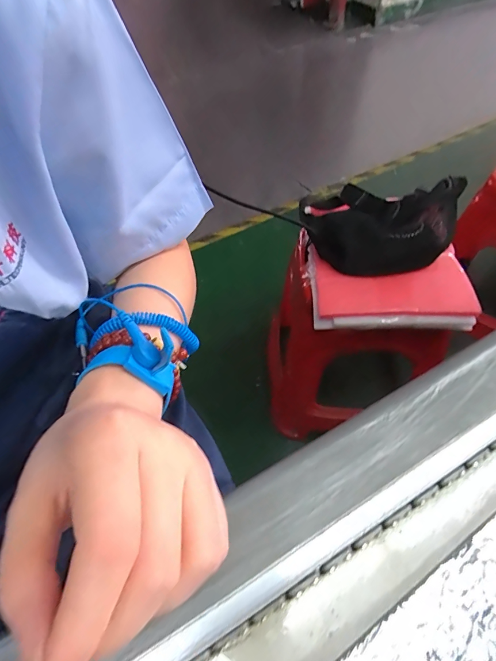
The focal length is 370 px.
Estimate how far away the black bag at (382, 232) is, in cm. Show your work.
Edges: (298, 204), (463, 192)
Physical size: about 28.7 cm
Size in the image = sqrt((463 - 298)^2 + (204 - 192)^2) = 165 px
Depth = focal length * physical size / size in the image = 370 * 28.7 / 165 = 64.4 cm
